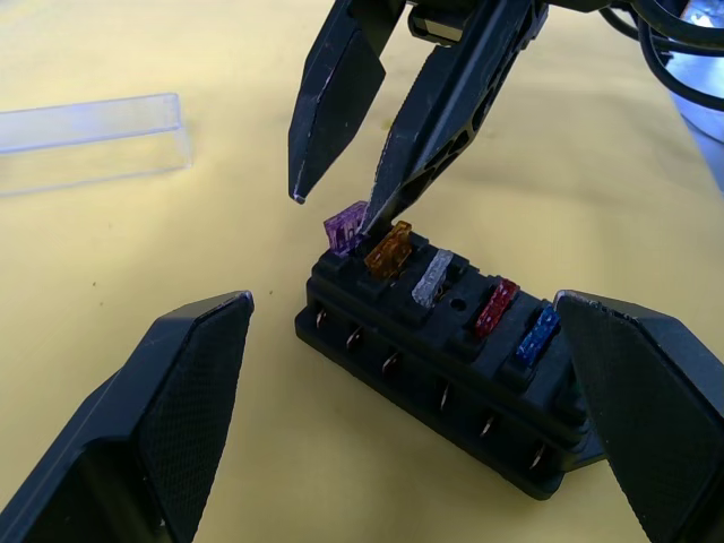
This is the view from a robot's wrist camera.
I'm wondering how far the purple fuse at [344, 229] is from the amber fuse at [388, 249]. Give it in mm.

roughly 17 millimeters

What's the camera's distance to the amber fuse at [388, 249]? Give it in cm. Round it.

13 centimeters.

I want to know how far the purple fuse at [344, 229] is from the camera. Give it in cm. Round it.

It's roughly 14 centimeters from the lens.

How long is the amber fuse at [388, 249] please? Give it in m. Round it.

Looks like 0.02 meters.

